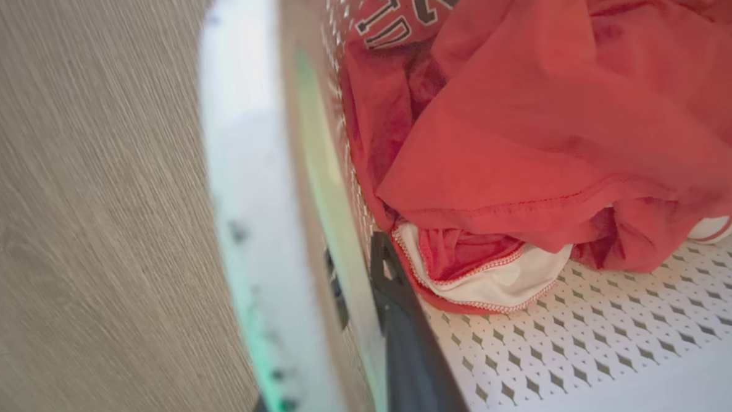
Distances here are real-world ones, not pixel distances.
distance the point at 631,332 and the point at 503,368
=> Approximately 70 millimetres
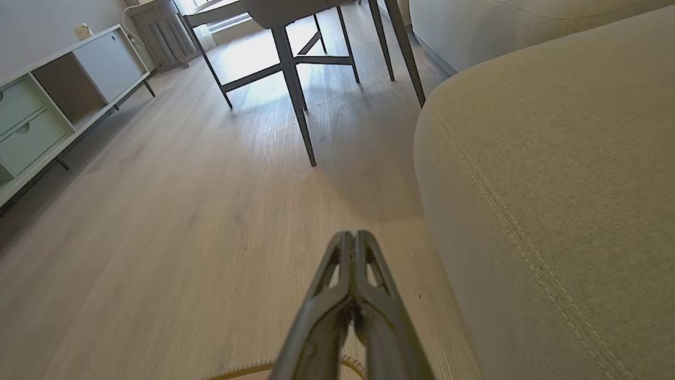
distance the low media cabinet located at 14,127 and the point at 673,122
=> Approximately 2197 millimetres
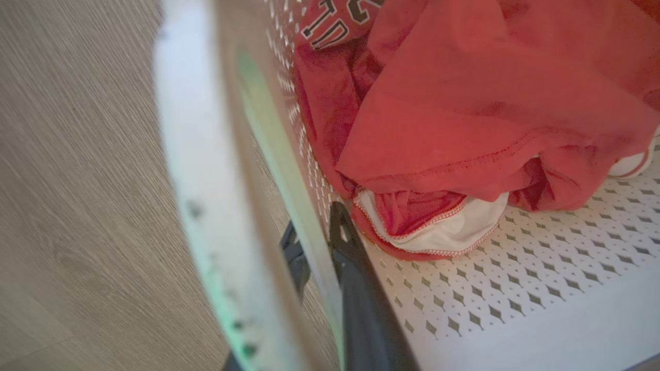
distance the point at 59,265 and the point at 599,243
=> Approximately 438 millimetres
